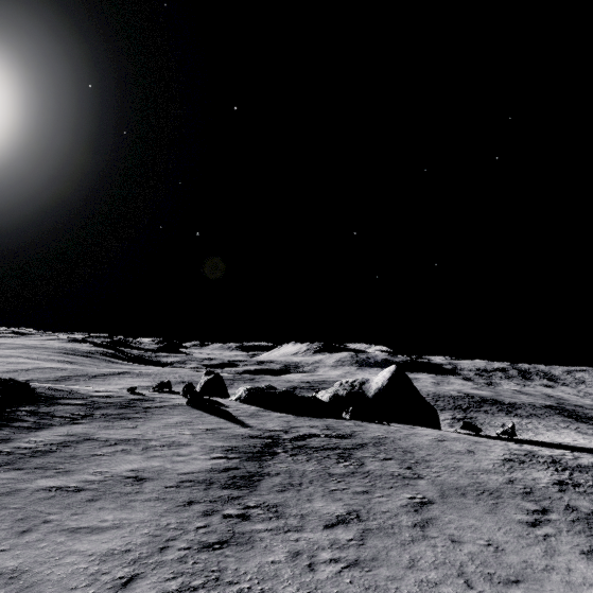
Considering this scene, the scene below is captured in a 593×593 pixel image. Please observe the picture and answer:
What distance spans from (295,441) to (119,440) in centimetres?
1001

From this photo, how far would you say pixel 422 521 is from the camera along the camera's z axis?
12016mm

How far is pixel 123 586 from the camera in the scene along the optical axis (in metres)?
7.42

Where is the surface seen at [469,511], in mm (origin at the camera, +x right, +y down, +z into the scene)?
(6768, 8599, 13177)

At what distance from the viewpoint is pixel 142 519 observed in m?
10.4

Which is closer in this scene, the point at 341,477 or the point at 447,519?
the point at 447,519

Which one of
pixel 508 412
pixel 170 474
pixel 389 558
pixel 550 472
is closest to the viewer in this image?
pixel 389 558

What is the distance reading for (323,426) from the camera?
82.3 feet

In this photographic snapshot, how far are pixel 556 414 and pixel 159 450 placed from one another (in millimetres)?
92308

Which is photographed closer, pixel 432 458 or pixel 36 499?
pixel 36 499

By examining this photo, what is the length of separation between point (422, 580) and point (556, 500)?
10640mm

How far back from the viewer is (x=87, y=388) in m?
30.6

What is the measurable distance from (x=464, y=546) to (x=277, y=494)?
6.58 metres

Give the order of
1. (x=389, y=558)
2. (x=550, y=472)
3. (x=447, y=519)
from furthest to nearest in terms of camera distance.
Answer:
1. (x=550, y=472)
2. (x=447, y=519)
3. (x=389, y=558)

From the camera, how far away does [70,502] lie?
1096 centimetres

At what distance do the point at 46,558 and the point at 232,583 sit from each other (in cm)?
489

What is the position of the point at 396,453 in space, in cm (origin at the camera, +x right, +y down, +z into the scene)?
(593, 961, 2010)

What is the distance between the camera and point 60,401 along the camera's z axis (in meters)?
23.6

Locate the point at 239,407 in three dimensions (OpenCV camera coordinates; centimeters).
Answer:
(-510, 1009, 2916)

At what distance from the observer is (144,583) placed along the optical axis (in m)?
7.55

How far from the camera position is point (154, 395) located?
31.3 metres

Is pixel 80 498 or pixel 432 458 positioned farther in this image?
pixel 432 458

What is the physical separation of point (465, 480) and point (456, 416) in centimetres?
5801
